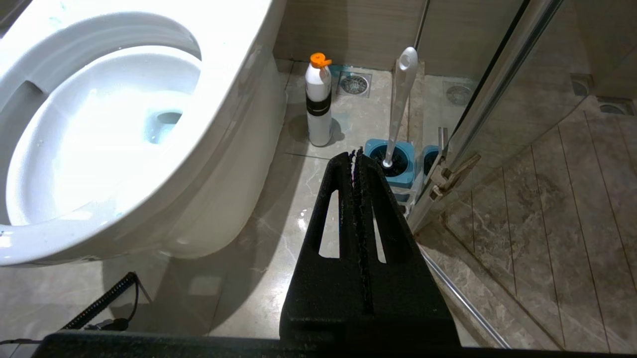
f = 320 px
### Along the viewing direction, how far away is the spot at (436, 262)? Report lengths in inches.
26.8 in

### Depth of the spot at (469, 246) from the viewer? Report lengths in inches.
28.2 in

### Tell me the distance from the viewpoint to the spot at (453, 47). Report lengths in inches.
33.4 in

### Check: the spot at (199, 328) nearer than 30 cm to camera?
nope

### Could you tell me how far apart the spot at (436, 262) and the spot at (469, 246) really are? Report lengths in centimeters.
9.8 cm

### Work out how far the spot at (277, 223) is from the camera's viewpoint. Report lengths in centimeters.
77.8 cm

